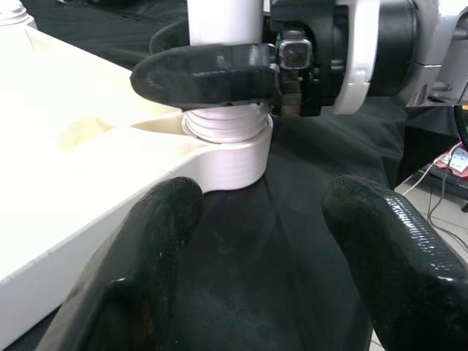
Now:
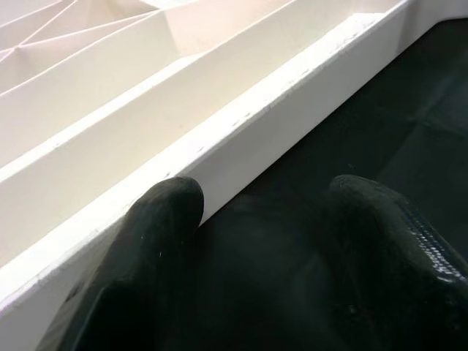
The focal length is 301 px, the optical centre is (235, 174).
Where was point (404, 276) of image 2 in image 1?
on the gripper
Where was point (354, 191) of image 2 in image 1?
on the gripper
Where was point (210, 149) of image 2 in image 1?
out of view
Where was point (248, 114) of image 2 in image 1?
out of view
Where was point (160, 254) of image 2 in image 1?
on the gripper
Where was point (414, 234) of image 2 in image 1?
on the gripper
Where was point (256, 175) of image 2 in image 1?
out of view
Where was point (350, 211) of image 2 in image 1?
on the gripper
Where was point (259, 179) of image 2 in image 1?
out of view
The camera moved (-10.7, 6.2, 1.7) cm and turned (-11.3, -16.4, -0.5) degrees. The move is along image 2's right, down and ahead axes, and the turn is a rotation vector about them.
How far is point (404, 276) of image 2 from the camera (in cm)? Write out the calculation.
Match in image 1: it moves with the camera, so can't triangulate
Depth ~ 6.0 cm
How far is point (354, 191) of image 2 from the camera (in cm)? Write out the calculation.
Match in image 1: it moves with the camera, so can't triangulate
Depth ~ 8.2 cm
